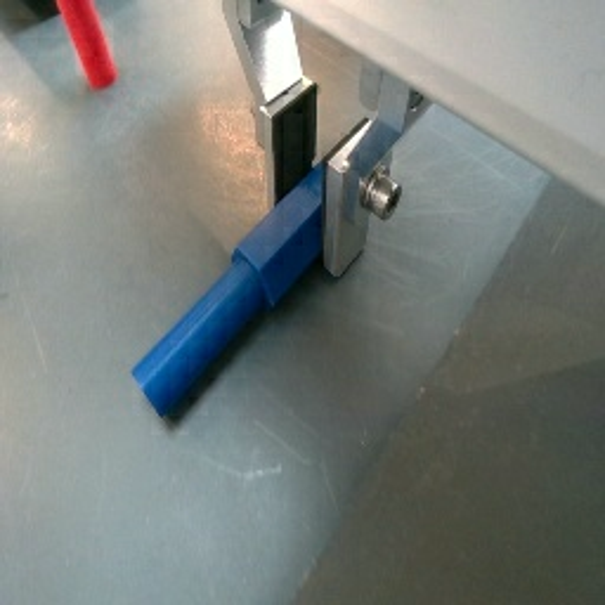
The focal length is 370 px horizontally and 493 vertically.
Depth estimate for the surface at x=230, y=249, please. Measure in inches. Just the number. 5.9
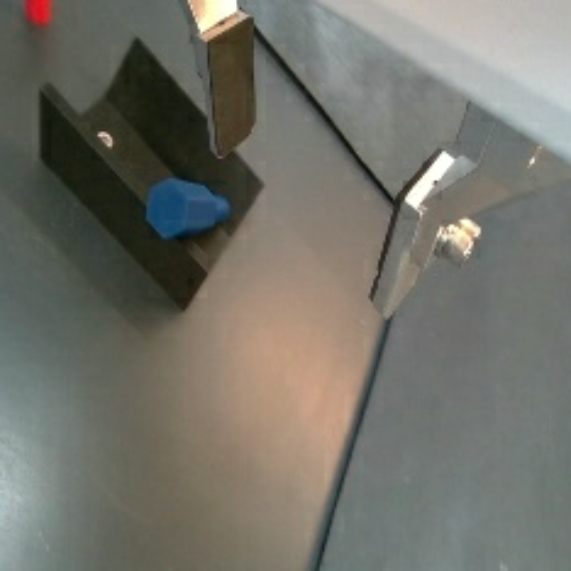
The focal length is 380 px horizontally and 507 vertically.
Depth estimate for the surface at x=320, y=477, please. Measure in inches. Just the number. 10.9
